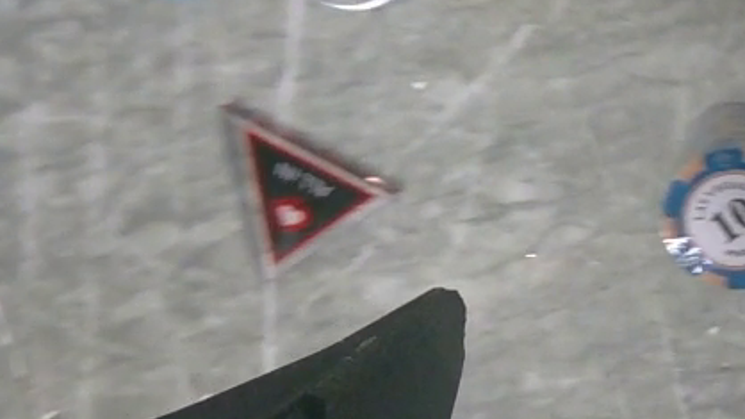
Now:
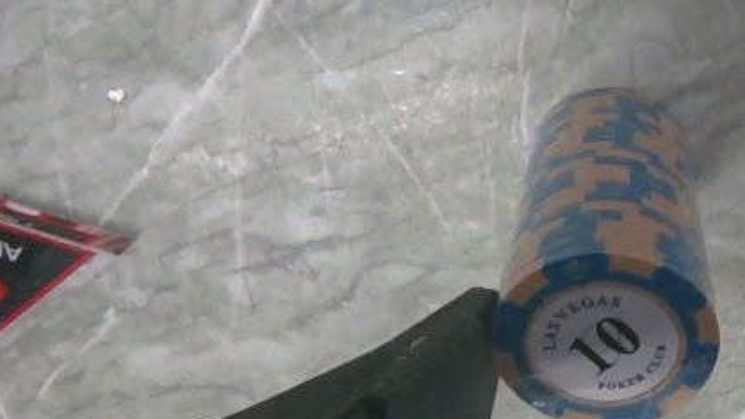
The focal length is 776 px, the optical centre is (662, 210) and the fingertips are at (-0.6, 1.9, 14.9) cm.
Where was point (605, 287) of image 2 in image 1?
[739, 174]
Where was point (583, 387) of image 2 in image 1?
[718, 252]
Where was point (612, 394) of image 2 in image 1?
[735, 261]
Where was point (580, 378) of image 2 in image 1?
[716, 245]
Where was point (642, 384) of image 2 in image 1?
out of view
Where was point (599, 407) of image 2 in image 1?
[727, 269]
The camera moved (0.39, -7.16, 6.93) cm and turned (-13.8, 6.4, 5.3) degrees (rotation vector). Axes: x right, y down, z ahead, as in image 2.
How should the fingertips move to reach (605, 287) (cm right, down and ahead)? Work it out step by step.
In image 1: (739, 174)
Lens distortion: small
With the camera's turn undone = (739, 174) rotated by (13.8, -6.4, -5.3) degrees = (640, -22)
Disparity in y = -22 - 287 = -309 px
Pixels from centre = -22 - 210 = -232 px
Depth = (focal length * move down - pixels from centre * move ahead) / disparity = (776 * (-7.16) - (-232) * 6.93) / (-309) = (-5556.16 - (-1607.76)) / (-309) = -3948.4 / (-309) = 12.8 cm
Right of the camera = (x - centre x) * depth / focal length = (605 - 662) * 12.8 / 776 = -0.9 cm
Down from the camera = (y - centre y) * depth / focal length = (287 - 210) * 12.8 / 776 = 1.3 cm
From the fingertips = (right, down, depth) - fingertips = (-0.9, 1.3, 12.8) - (-0.6, 1.9, 14.9) = (-0.3, -0.6, -2.1) cm
Would closing now pinch that exact spot? no
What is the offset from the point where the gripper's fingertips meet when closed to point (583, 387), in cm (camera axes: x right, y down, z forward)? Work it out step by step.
In image 1: (718, 252)
Lens distortion: small
With the camera's turn undone = (718, 252) rotated by (13.8, -6.4, -5.3) degrees = (626, 62)
Disparity in y = 62 - 387 = -325 px
Pixels from centre = 62 - 210 = -148 px
Depth = (focal length * move down - pixels from centre * move ahead) / disparity = (776 * (-7.16) - (-148) * 6.93) / (-325) = (-5556.16 - (-1025.64)) / (-325) = -4530.52 / (-325) = 13.9 cm
Right of the camera = (x - centre x) * depth / focal length = (583 - 662) * 13.9 / 776 = -1.4 cm
Down from the camera = (y - centre y) * depth / focal length = (387 - 210) * 13.9 / 776 = 3.2 cm
From the fingertips = (right, down, depth) - fingertips = (-1.4, 3.2, 13.9) - (-0.6, 1.9, 14.9) = (-0.8, 1.3, -1.0) cm
Would closing now pinch that exact spot? yes
